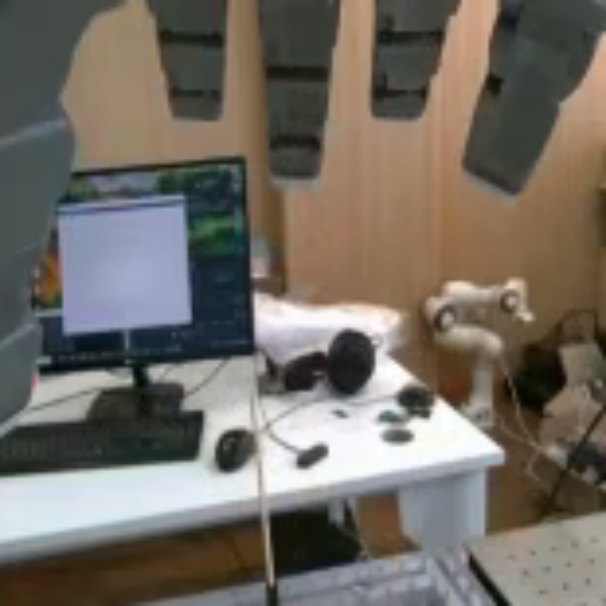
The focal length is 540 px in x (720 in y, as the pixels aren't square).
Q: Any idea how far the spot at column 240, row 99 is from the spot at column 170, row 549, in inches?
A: 67.7
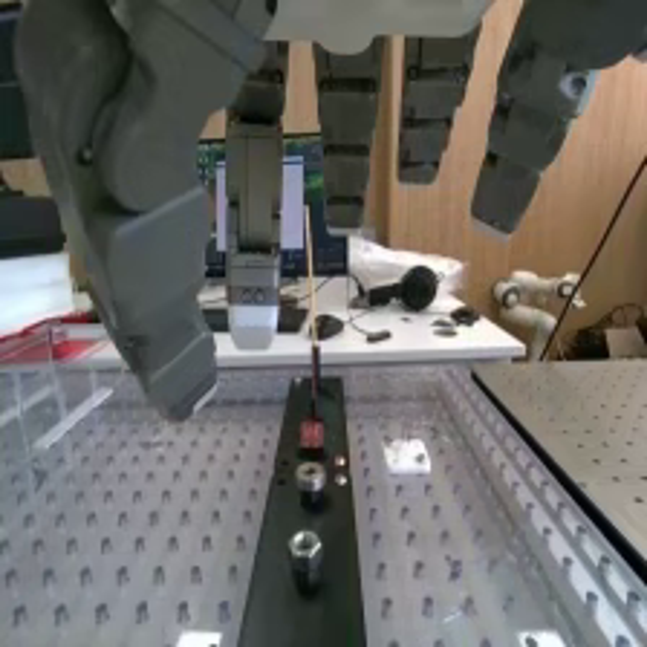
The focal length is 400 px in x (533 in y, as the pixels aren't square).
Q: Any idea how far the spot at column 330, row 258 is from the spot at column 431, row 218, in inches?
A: 68.4
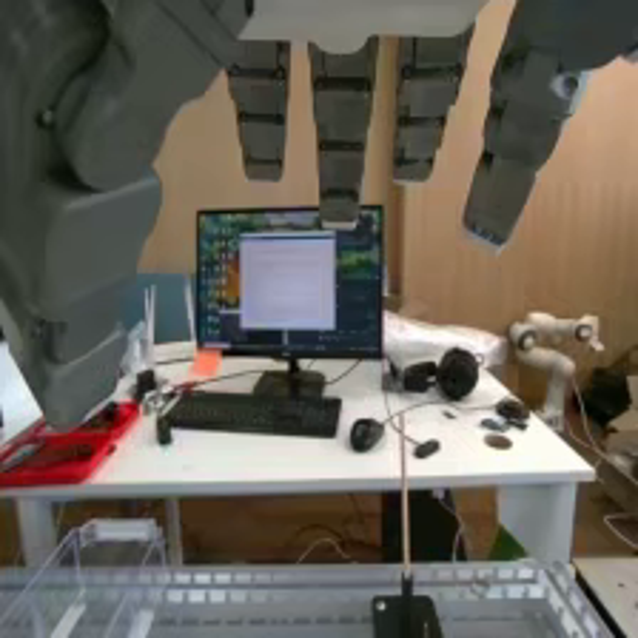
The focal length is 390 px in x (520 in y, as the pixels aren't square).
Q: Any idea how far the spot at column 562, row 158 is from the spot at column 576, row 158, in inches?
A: 4.2
